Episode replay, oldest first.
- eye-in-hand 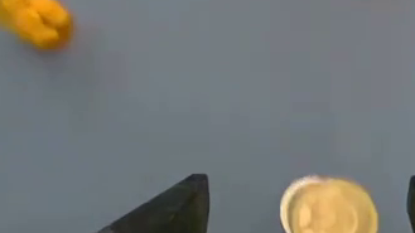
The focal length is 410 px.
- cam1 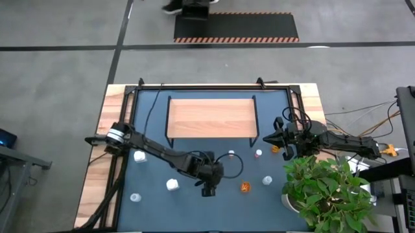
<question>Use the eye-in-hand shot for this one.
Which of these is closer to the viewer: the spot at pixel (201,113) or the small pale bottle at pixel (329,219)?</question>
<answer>small pale bottle at pixel (329,219)</answer>
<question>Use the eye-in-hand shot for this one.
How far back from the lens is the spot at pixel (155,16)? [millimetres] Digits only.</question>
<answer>186</answer>
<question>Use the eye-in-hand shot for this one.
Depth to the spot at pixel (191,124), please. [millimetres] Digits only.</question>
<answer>175</answer>
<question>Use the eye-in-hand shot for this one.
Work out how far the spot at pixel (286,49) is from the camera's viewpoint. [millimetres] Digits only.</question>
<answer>175</answer>
